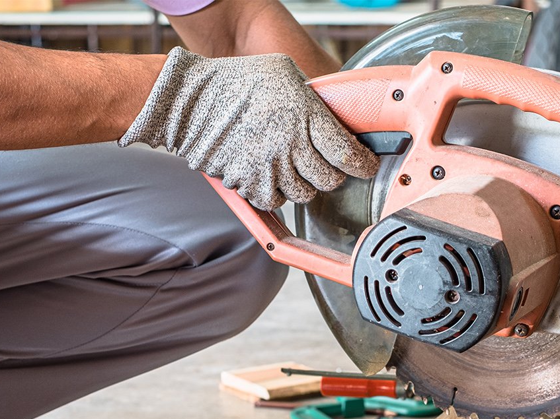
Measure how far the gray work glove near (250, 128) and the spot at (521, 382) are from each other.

0.29 meters

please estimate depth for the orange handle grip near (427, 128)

1.21 meters

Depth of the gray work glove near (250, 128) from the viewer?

1.23 meters

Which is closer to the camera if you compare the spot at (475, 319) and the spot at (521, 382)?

the spot at (475, 319)

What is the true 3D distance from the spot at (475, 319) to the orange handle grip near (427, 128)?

0.16 meters

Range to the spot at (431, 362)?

1.34 meters

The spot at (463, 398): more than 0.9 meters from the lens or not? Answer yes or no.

yes

